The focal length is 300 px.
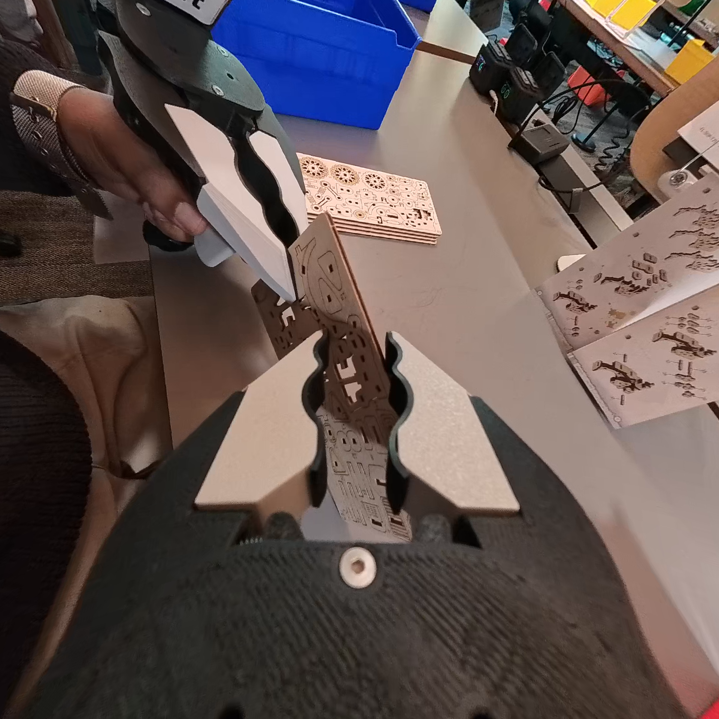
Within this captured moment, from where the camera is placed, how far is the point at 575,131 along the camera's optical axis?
9.201ft

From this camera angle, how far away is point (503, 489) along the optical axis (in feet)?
0.22

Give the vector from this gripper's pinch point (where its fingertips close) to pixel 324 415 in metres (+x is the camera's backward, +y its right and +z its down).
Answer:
(-0.013, -0.019, 0.045)

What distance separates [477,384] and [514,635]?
10.26 inches

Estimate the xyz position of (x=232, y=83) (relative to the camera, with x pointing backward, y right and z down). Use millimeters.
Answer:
(-168, -71, -154)

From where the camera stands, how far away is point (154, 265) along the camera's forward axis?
24.0 centimetres

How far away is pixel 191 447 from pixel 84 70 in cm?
189.6

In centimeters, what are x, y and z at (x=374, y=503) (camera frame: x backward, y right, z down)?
(-15.9, 0.8, 7.6)

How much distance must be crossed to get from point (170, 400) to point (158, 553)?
17.3cm

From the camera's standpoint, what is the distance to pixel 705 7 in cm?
205.6

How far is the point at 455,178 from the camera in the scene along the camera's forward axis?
43.1 centimetres

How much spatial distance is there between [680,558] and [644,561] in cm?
4.6

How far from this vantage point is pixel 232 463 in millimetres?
72

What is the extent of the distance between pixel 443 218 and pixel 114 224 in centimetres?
93.6

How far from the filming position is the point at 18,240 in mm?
892

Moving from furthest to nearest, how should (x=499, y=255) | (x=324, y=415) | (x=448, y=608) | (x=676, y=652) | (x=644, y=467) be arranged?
1. (x=499, y=255)
2. (x=644, y=467)
3. (x=676, y=652)
4. (x=324, y=415)
5. (x=448, y=608)

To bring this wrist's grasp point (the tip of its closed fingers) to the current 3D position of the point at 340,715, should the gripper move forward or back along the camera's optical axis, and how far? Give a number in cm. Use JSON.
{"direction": "back", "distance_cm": 11.6}

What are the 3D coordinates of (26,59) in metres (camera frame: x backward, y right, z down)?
(-0.180, -0.199, -0.179)

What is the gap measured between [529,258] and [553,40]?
82.48 inches

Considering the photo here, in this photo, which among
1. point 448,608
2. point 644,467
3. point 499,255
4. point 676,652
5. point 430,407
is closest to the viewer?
point 448,608

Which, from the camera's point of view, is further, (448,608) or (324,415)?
(324,415)

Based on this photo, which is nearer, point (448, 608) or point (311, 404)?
point (448, 608)

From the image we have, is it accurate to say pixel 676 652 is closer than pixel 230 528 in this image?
No

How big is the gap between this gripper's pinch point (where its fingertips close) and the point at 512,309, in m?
0.27

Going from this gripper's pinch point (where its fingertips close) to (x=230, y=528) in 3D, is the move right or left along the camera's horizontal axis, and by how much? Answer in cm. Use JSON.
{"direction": "left", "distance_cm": 2.5}

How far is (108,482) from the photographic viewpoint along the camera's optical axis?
22.8 cm

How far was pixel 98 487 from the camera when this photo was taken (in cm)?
22.2
